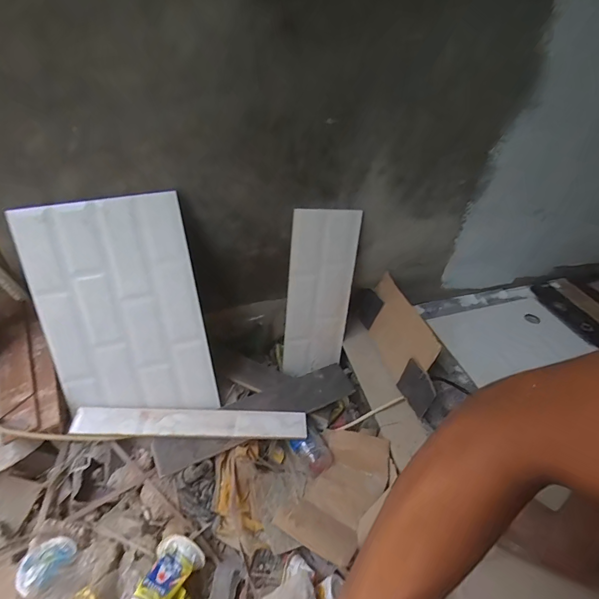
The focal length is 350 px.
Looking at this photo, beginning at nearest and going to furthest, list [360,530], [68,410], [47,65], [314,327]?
1. [47,65]
2. [360,530]
3. [68,410]
4. [314,327]

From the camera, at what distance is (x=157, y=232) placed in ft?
1.861

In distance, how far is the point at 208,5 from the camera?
427 mm

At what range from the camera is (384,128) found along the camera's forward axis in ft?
1.907

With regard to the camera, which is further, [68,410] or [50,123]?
[68,410]

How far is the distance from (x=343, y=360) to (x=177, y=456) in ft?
1.343

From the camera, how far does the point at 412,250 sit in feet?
2.522

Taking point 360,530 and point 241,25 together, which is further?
point 360,530

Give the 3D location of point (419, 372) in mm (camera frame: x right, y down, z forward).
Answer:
(220, 133, 647)

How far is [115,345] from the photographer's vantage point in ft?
1.965

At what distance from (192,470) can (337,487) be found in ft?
0.807

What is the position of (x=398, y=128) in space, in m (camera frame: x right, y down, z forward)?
(0.165, -0.284, 0.587)

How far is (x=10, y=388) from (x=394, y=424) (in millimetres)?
672

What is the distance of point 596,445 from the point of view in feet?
0.677

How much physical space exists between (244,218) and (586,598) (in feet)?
2.477

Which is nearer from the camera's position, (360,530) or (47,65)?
(47,65)

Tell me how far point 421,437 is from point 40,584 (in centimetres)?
61.2

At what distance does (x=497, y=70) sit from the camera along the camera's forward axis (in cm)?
55.3

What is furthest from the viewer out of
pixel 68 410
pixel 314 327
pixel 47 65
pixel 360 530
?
pixel 314 327

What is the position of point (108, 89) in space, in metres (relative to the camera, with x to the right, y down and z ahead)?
(-0.252, -0.278, 0.466)

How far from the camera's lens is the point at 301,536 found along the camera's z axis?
52.1 centimetres

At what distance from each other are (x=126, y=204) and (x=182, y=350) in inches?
10.08

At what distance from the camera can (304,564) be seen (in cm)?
52.0
